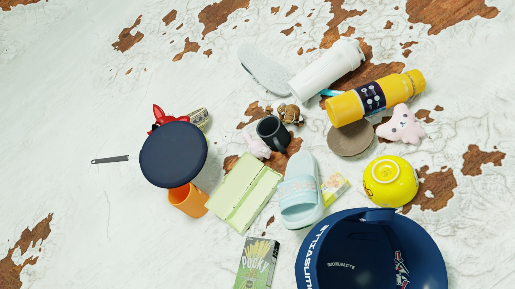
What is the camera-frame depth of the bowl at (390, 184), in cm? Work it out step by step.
Edges: (362, 181), (418, 181)
Real size across the line of sight ≈ 12.2 cm
Size in pixels = 418 − 362 = 56 px
Focal length ≈ 370 px
Distance from the camera = focal length × real size ÷ size in pixels = 370 × 12.2 ÷ 56 = 80.6 cm
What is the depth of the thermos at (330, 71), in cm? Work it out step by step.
Edges: (296, 98), (359, 43)
Real size across the line of sight ≈ 23.2 cm
Size in pixels = √((359 − 296)² + (98 − 43)²) = 84 px
Distance from the camera = focal length × real size ÷ size in pixels = 370 × 23.2 ÷ 84 = 102.2 cm
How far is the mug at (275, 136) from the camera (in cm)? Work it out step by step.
Edges: (259, 121), (286, 152)
Real size across the line of sight ≈ 11.2 cm
Size in pixels = √((286 − 259)² + (152 − 121)²) = 41 px
Distance from the camera = focal length × real size ÷ size in pixels = 370 × 11.2 ÷ 41 = 101.1 cm
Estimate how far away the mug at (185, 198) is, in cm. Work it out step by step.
Edges: (168, 189), (206, 212)
Real size across the line of sight ≈ 12.5 cm
Size in pixels = √((206 − 168)² + (212 − 189)²) = 44 px
Distance from the camera = focal length × real size ÷ size in pixels = 370 × 12.5 ÷ 44 = 105.1 cm
